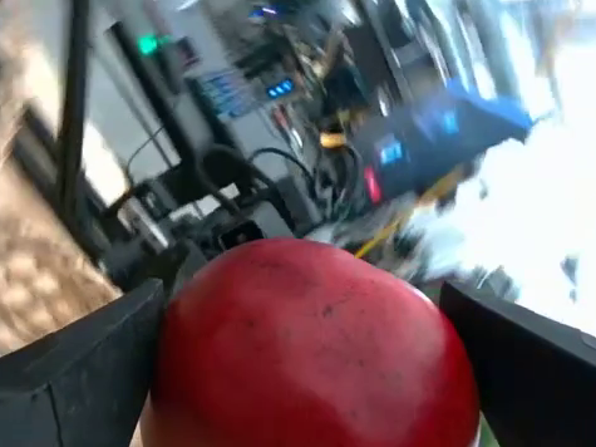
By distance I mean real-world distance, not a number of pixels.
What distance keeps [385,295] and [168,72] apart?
2.598ft

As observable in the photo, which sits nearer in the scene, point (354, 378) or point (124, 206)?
point (354, 378)

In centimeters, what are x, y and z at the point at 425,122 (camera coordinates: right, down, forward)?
(30.3, -24.1, 98.9)

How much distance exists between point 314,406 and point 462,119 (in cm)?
92.4

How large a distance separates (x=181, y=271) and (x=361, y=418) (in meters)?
0.24

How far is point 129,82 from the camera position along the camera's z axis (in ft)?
2.49

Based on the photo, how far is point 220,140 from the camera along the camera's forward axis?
2.878 ft

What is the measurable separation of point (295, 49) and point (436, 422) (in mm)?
3626

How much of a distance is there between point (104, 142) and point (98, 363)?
0.65m

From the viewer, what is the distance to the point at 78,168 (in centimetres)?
45.4

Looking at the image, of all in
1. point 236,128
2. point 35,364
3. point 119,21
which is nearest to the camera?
point 35,364

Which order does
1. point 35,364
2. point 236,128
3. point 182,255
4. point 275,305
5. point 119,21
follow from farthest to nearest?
1. point 236,128
2. point 119,21
3. point 182,255
4. point 275,305
5. point 35,364

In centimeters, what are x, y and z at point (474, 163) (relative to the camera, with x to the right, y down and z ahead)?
(31.9, -10.8, 75.7)

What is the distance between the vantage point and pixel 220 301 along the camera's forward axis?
0.08 metres

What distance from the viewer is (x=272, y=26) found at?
3268 mm

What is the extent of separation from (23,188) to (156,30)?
50.0 cm

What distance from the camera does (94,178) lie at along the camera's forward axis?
0.57 metres

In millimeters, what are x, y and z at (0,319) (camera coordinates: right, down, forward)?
(-216, 70, 277)

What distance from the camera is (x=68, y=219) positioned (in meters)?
0.47

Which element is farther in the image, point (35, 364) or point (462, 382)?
point (462, 382)

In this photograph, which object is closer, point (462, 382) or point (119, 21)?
point (462, 382)

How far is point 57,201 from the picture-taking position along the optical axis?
0.46 metres

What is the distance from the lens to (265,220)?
0.32 meters
